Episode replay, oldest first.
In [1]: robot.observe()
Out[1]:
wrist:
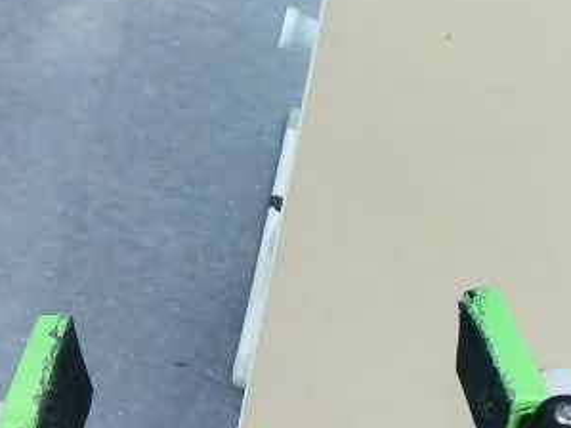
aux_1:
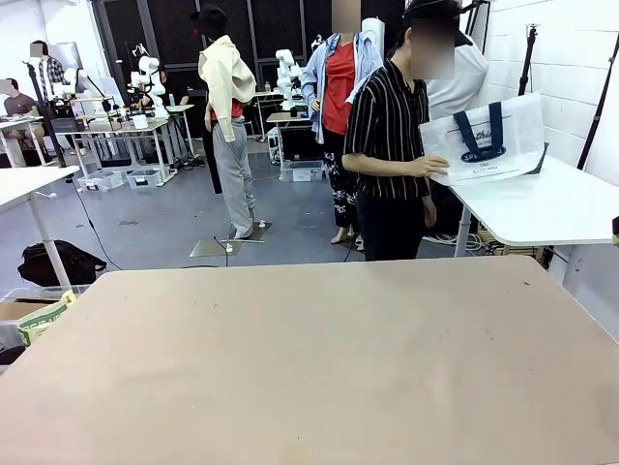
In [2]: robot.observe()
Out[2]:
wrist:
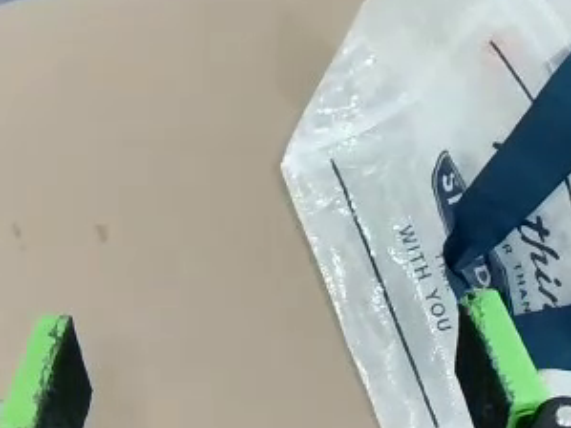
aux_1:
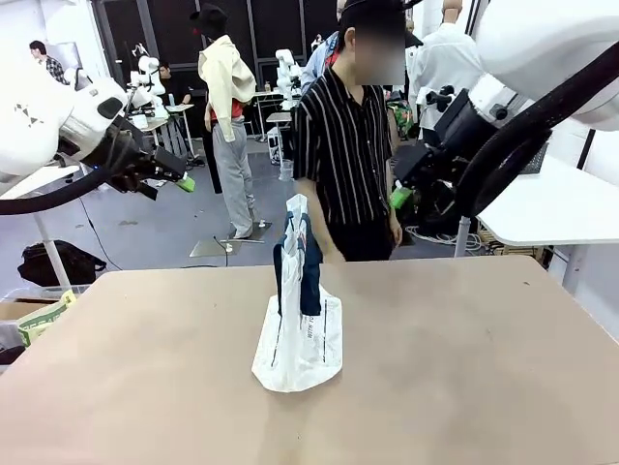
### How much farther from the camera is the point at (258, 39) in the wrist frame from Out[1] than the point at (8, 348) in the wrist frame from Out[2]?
936 mm

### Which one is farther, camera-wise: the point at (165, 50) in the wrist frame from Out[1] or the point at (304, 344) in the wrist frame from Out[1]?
The point at (165, 50) in the wrist frame from Out[1]

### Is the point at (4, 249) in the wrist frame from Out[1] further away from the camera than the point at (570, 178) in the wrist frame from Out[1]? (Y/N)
Y

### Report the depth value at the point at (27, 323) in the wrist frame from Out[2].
437 mm

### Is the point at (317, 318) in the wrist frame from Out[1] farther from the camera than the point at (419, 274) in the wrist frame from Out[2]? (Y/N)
N

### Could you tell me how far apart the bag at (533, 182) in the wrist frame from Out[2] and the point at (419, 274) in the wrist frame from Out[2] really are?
180 mm

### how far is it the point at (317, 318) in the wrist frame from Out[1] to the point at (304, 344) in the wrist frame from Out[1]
16 mm

